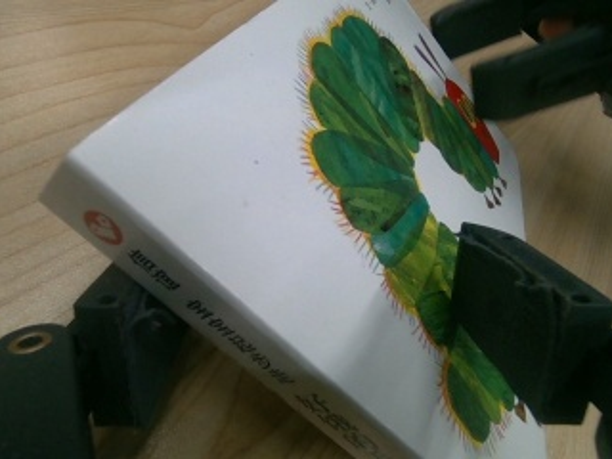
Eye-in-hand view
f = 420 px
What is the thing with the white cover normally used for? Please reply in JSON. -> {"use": "reading, especially to or by young children"}
How far from the raised book at 257,192 is pixel 94,284? -> roughly 1.2 in
What's nearer the camera in this picture, pixel 140,33 or pixel 228,180? -> pixel 228,180
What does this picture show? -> A white picture book with a green, red-faced caterpillar on its cover is tilted among dark gripper fingers above a light wood-grain surface.
Quick one: pixel 94,284 nearer the lens than pixel 255,387? -> yep
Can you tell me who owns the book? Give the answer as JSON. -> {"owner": null, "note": "can't tell from the photo"}
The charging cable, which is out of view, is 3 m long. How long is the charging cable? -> The charging cable is 3 m long.
